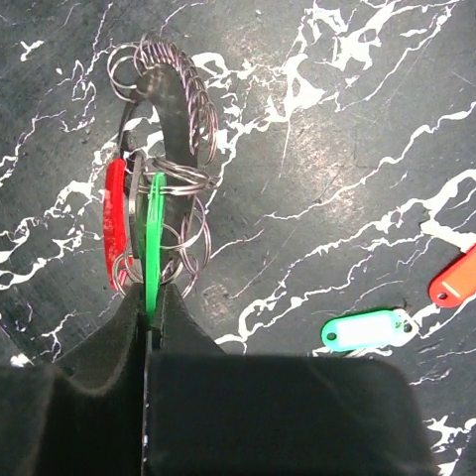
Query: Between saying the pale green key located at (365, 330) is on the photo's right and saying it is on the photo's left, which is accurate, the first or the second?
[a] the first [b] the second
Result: [a] the first
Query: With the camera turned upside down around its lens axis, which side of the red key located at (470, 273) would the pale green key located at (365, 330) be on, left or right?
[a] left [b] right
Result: [b] right
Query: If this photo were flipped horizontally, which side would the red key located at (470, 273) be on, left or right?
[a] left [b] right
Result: [a] left
